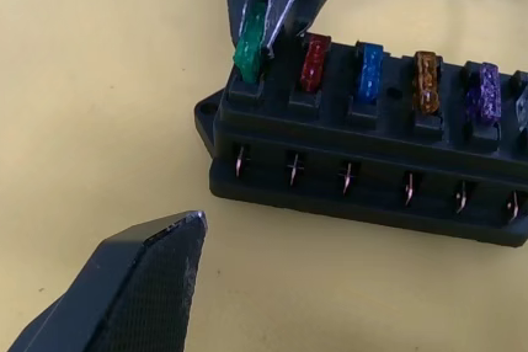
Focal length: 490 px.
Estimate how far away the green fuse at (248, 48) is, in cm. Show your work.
True size ≈ 1.9 cm
Opposite edges: (245, 80), (252, 10)
Size in pixels = √((252 - 245)² + (80 - 10)²) = 70 px
Depth = focal length · true size / size in pixels = 490 · 1.9 / 70 = 13.3 cm
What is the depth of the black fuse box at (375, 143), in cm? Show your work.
True size ≈ 4.9 cm
Opposite edges: (362, 221), (390, 57)
Size in pixels = √((390 - 362)² + (221 - 57)²) = 166 px
Depth = focal length · true size / size in pixels = 490 · 4.9 / 166 = 14.5 cm
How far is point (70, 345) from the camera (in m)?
0.057
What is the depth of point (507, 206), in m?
0.139
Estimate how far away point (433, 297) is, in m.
0.136
